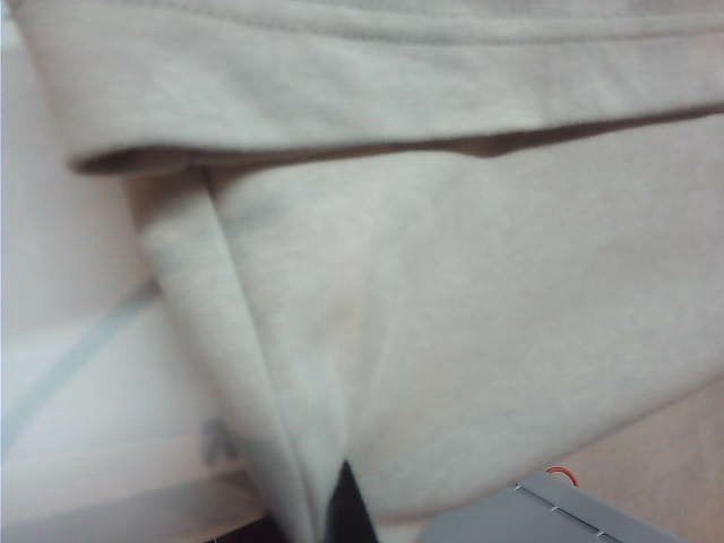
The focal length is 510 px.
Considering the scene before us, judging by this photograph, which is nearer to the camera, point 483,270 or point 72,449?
point 72,449

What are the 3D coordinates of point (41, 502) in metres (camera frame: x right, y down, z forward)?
(-0.065, 0.045, 0.100)

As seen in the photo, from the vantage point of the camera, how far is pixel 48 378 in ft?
0.33

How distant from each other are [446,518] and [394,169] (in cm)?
8.8

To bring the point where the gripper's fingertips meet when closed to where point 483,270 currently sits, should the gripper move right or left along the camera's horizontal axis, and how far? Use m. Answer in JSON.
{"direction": "right", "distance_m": 0.038}

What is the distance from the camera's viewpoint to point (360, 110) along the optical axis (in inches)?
4.65

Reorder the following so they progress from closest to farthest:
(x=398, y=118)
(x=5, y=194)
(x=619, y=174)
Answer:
(x=5, y=194)
(x=398, y=118)
(x=619, y=174)

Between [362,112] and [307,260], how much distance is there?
0.120ft

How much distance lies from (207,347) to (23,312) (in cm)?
3.5

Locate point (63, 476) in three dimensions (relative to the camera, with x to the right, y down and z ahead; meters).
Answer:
(-0.061, 0.040, 0.102)

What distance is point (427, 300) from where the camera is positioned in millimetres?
127

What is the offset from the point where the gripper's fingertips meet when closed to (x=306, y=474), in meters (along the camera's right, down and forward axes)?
(-0.003, 0.000, 0.003)

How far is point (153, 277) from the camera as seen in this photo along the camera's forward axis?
107 mm

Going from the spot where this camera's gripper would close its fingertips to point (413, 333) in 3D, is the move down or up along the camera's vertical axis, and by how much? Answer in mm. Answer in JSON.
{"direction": "up", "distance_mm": 23}

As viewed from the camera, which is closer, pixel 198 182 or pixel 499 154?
pixel 198 182

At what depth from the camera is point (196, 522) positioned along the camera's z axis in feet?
0.36

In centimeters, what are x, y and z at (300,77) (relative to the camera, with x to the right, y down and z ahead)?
(-1.6, -4.3, 11.3)

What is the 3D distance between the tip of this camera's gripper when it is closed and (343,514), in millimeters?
16

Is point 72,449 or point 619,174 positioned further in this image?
point 619,174

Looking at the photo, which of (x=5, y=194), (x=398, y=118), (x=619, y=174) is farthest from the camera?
(x=619, y=174)

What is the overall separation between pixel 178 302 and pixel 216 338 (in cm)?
1.1

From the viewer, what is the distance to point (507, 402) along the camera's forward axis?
0.441 feet

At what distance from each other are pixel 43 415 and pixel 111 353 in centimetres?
1.7

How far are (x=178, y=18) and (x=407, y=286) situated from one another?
75 mm

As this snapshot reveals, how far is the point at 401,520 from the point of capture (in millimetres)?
122

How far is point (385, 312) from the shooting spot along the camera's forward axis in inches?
4.87

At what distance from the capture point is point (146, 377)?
0.11m
